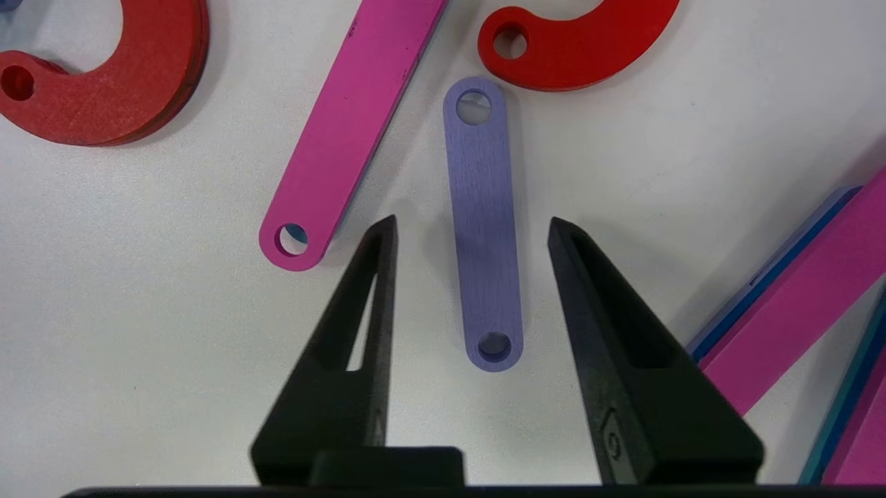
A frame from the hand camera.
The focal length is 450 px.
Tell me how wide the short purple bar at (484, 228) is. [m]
0.018 meters

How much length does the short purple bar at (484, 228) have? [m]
0.087 meters

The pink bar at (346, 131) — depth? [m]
0.123 meters

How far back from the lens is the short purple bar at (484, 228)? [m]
0.130 meters

